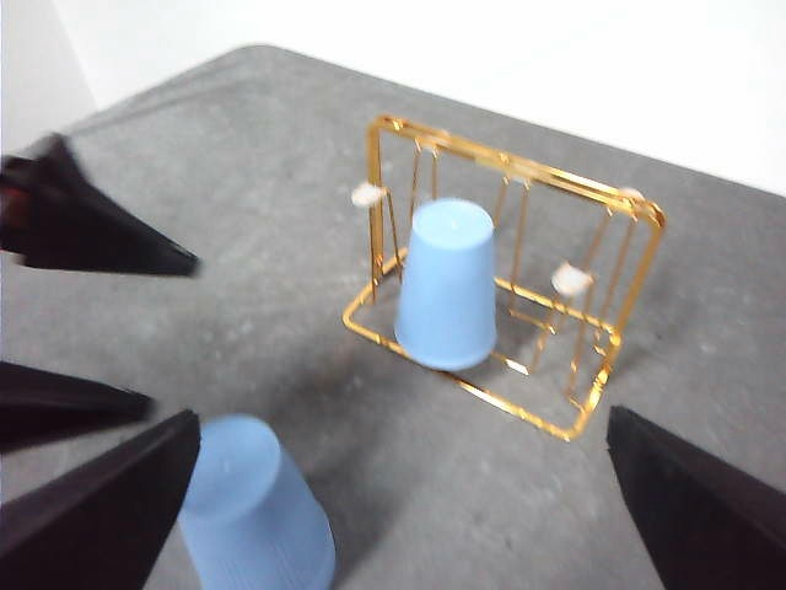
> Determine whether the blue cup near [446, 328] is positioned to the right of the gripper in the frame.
yes
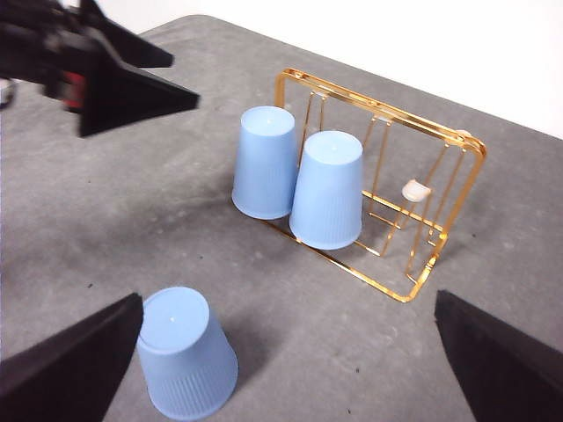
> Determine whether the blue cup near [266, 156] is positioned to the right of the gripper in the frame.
no
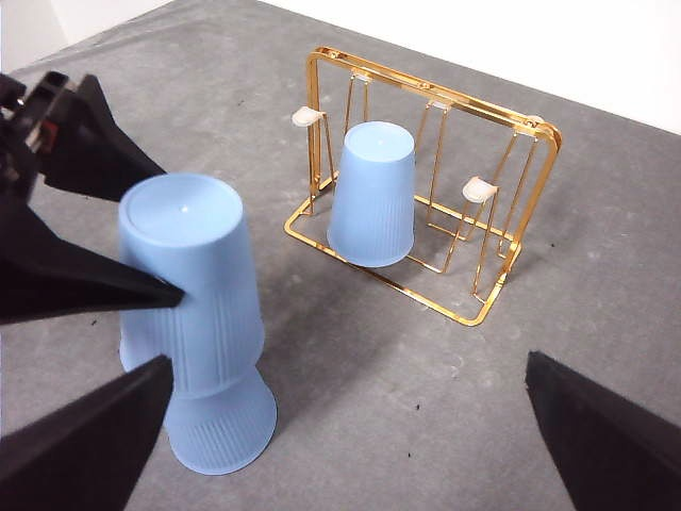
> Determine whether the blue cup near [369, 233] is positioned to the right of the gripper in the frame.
yes
